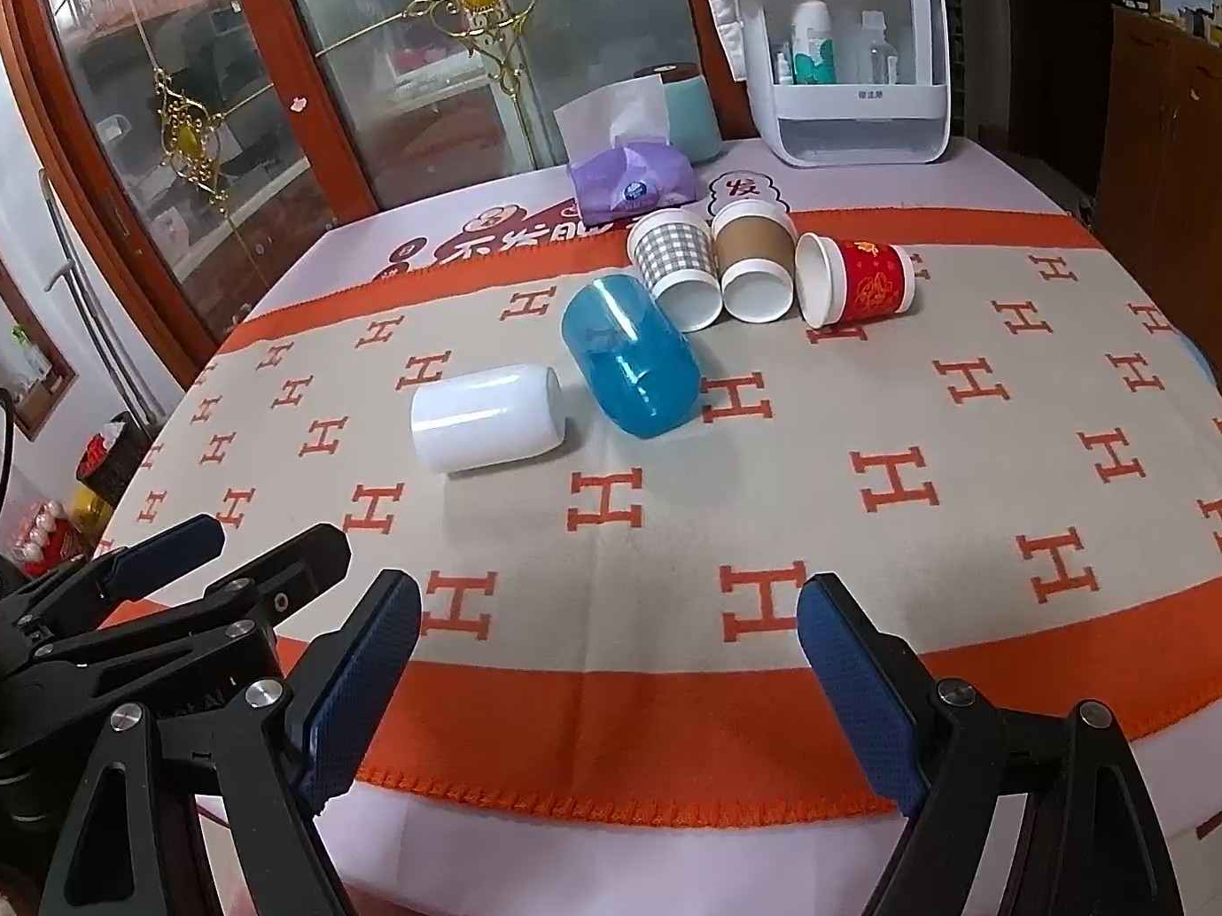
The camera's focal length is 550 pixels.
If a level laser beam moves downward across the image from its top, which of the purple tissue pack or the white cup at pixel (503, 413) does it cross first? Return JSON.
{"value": "the purple tissue pack"}
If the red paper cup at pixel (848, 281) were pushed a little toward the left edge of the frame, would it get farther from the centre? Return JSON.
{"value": "no"}
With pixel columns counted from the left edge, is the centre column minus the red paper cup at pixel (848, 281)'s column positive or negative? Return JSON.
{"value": "negative"}
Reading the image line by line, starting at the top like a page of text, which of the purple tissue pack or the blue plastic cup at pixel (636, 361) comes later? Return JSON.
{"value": "the blue plastic cup"}
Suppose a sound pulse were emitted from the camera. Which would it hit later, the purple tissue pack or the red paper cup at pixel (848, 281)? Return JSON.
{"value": "the purple tissue pack"}
